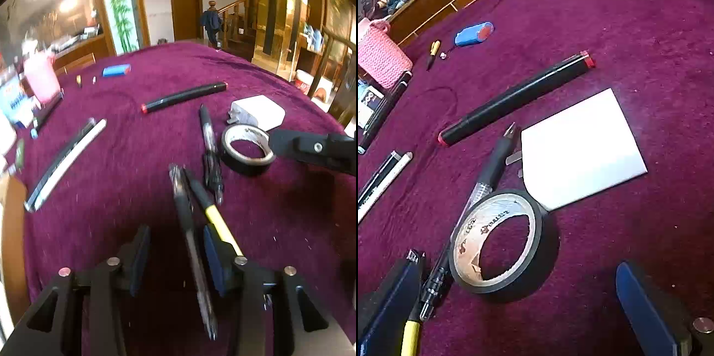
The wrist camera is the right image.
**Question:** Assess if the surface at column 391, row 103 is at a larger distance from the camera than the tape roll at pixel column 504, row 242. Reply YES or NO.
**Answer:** YES

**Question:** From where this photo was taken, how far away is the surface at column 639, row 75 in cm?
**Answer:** 18.9 cm

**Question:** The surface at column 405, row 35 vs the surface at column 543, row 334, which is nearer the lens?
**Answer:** the surface at column 543, row 334

